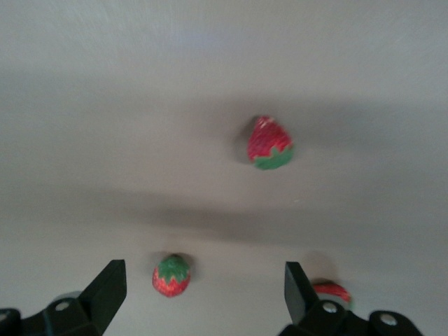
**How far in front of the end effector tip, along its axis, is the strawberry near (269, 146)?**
2.0 cm

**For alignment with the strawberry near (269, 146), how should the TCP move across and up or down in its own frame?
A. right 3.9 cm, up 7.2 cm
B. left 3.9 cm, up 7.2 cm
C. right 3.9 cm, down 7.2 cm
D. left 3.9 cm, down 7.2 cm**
A. right 3.9 cm, up 7.2 cm

